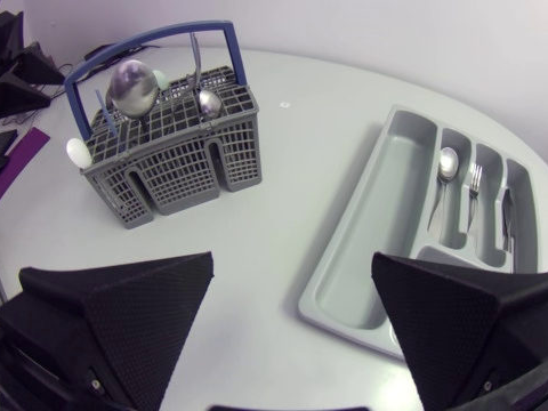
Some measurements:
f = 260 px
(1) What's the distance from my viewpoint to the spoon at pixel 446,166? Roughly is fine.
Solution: Approximately 34 centimeters.
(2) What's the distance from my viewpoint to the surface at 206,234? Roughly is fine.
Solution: Approximately 32 centimeters.
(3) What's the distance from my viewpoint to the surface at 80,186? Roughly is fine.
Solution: Approximately 38 centimeters.
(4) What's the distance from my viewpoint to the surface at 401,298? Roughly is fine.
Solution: Approximately 8 centimeters.
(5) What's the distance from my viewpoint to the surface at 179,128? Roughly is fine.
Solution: Approximately 26 centimeters.
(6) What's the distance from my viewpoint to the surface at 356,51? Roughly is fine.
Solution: Approximately 57 centimeters.
